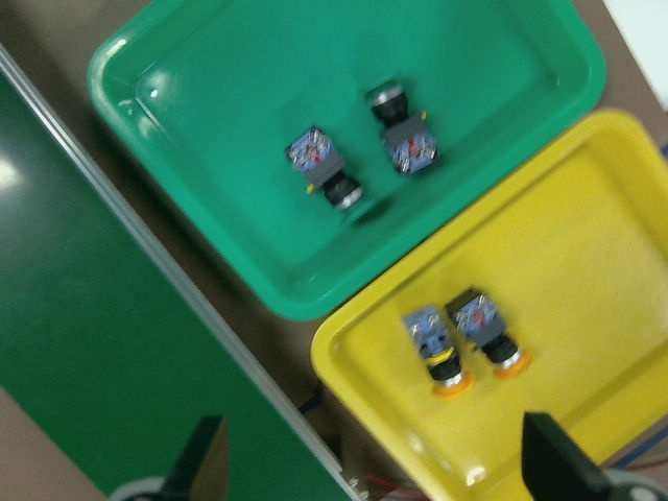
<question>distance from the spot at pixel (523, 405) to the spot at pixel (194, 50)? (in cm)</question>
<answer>41.5 cm.</answer>
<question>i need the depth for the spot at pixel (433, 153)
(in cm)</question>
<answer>37.0 cm.</answer>
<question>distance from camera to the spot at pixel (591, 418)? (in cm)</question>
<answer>44.0 cm.</answer>
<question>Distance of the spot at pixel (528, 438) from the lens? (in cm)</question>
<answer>13.9 cm.</answer>
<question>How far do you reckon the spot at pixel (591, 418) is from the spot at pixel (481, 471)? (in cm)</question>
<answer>11.2 cm.</answer>
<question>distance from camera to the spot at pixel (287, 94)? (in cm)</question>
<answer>38.3 cm.</answer>
